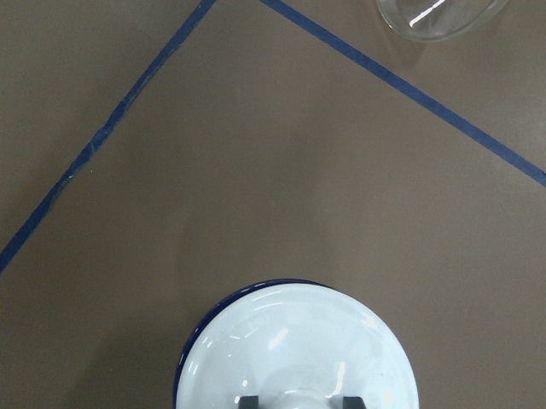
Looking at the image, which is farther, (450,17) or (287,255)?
(450,17)

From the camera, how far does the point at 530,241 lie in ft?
0.973

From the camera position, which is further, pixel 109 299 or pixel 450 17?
pixel 450 17

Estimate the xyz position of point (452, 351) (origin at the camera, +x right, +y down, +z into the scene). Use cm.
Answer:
(13.0, 10.6, 28.7)

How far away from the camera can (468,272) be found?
0.294m

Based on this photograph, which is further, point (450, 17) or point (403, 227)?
point (450, 17)

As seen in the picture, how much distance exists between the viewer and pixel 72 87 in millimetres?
313

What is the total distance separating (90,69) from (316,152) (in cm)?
19.2

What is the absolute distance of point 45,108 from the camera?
1.021ft

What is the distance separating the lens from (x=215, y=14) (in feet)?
1.053

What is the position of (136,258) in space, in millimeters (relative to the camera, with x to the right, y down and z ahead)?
(-102, 39, 296)

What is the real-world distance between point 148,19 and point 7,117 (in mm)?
136

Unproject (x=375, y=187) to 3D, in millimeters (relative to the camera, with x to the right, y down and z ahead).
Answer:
(78, -14, 302)

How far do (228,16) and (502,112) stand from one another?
23.0cm

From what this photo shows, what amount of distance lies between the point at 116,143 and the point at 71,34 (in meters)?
0.101

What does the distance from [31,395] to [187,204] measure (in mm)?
177

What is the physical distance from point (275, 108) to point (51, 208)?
18.8 centimetres

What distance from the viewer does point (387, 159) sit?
30.5 cm

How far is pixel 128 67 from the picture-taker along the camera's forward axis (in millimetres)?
315

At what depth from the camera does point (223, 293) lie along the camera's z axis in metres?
0.293

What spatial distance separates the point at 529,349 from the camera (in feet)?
0.941
